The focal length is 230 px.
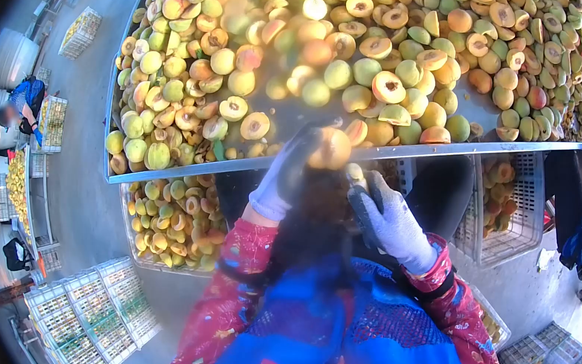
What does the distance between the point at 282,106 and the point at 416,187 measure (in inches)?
14.66

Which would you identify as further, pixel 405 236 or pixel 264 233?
pixel 264 233

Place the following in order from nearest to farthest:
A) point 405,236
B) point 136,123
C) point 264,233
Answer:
point 405,236
point 264,233
point 136,123

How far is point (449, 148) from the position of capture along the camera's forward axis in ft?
1.173

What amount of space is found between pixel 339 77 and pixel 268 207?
0.268 meters

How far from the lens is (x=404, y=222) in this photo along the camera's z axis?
0.254 meters

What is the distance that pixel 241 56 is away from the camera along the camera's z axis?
1.414ft

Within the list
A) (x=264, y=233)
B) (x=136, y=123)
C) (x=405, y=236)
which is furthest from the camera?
(x=136, y=123)

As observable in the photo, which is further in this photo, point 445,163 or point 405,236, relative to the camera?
point 445,163

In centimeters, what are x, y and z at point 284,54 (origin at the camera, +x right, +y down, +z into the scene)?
(-1.9, -27.1, 43.5)

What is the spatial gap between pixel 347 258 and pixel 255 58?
46.9 centimetres

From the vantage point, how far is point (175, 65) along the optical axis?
18.44 inches

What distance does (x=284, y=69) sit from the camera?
0.443 m

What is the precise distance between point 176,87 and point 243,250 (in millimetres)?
397

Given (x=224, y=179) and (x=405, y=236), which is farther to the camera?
(x=224, y=179)

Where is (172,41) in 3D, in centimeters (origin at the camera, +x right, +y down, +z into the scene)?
(-30.2, -33.8, 42.7)

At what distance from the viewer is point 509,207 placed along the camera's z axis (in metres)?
0.657

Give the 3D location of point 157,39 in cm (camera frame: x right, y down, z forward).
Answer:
(-35.5, -35.6, 42.8)

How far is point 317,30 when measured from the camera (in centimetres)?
38.8

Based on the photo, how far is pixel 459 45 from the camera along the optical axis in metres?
0.344

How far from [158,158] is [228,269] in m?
0.297

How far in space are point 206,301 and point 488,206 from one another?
3.083ft

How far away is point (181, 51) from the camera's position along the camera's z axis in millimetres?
472
